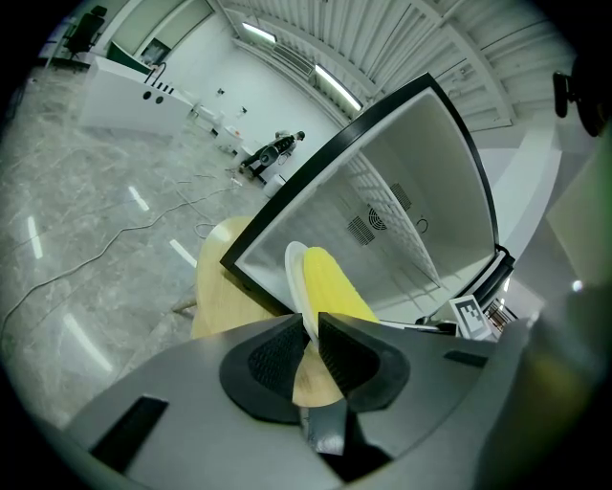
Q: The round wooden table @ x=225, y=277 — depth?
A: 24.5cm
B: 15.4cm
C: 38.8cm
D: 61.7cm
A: A: 24.5cm
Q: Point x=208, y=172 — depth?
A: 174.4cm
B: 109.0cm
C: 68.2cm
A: A: 174.4cm
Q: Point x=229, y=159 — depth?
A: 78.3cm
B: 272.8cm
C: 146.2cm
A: B: 272.8cm
